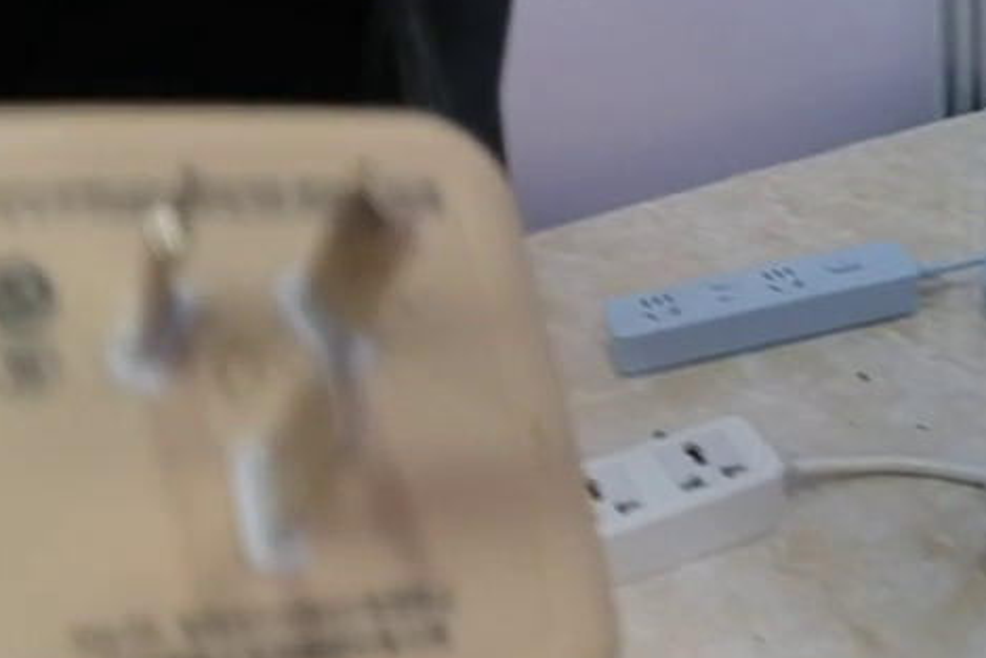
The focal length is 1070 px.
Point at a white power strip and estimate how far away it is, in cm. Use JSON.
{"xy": [686, 497], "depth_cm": 44.3}
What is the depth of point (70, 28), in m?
0.158
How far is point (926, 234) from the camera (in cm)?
61.5
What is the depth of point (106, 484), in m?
0.073
